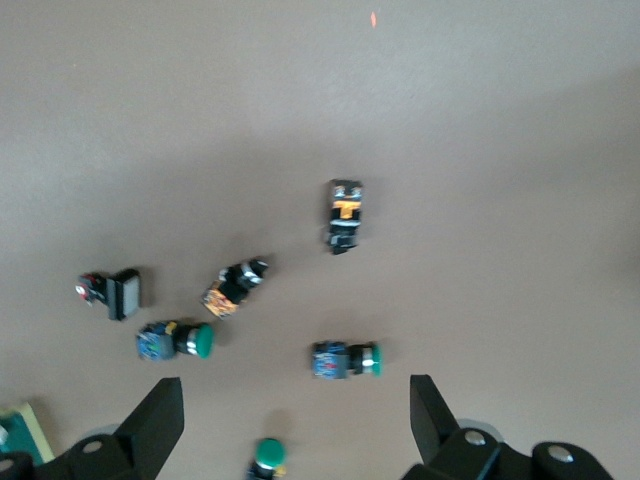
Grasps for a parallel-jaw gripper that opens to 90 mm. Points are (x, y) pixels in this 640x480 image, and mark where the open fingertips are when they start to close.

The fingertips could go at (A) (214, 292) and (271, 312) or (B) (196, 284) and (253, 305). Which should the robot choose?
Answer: B

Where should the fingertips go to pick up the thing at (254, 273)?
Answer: [[214, 265], [258, 296]]

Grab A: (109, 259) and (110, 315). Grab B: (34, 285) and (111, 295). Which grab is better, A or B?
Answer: A

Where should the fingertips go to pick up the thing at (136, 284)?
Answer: [[73, 270], [150, 304]]

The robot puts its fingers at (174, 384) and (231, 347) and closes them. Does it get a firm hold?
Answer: No

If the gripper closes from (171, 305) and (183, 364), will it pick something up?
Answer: Yes

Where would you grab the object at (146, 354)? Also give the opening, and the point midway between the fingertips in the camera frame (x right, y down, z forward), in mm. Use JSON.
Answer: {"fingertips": [[173, 314], [182, 356]], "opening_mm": 56, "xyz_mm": [-168, 110, 449]}

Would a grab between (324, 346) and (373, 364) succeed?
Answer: No

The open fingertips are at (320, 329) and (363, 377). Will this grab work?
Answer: Yes

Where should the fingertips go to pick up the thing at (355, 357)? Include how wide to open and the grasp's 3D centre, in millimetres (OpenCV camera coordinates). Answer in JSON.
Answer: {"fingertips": [[309, 358], [384, 352]], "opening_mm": 89, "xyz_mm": [29, 136, 462]}

